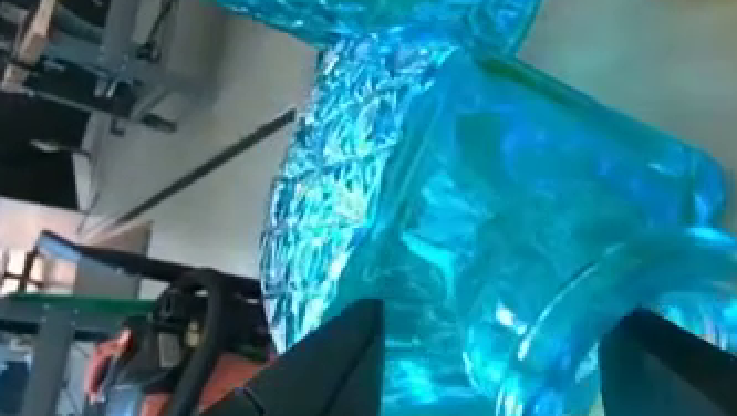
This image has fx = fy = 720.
From where this photo was taken, how far away is point (x=596, y=153)?
a: 3 cm
b: 12 cm
c: 1 cm
d: 5 cm
b
From the camera's point of view, is point (x=167, y=151) or point (x=576, y=213) farther away?
a: point (x=167, y=151)
b: point (x=576, y=213)
a
Depth comparison between point (x=12, y=403) and point (x=295, y=34): which is farther?
a: point (x=12, y=403)
b: point (x=295, y=34)
a
